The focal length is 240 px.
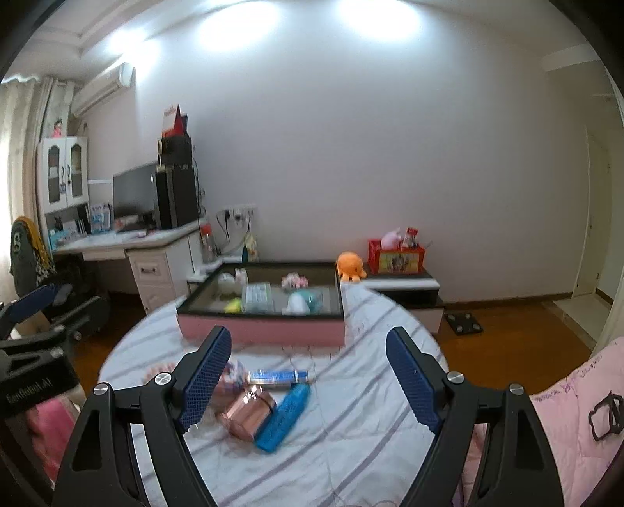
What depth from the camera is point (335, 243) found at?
156.1 centimetres

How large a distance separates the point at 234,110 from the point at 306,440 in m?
1.71

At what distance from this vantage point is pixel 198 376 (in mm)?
77

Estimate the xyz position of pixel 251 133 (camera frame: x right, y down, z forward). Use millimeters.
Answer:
(-356, -862, 1350)

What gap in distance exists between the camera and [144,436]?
0.18m

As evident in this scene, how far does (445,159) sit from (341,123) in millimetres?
739

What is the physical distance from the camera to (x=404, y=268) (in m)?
1.36

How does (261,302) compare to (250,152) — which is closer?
(261,302)

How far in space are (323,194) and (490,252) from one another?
1.38m

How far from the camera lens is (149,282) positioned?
1158 millimetres

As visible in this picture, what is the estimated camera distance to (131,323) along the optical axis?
1.54 m

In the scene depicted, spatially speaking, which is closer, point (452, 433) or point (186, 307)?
point (452, 433)

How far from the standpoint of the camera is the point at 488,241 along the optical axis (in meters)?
1.46

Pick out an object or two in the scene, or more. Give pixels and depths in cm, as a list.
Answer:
- round table [370,428]: 21.0 cm
- rose-gold jar [248,412]: 20.5 cm
- low cabinet [401,284]: 125.7 cm
- blue bottle [285,415]: 22.7 cm
- blue tube [279,376]: 28.5 cm

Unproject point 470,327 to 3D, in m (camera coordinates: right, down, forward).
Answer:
(1.174, 0.430, 1.392)

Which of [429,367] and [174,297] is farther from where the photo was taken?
[174,297]

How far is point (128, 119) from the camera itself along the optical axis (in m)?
1.31

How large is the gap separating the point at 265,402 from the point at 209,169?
1.59 meters
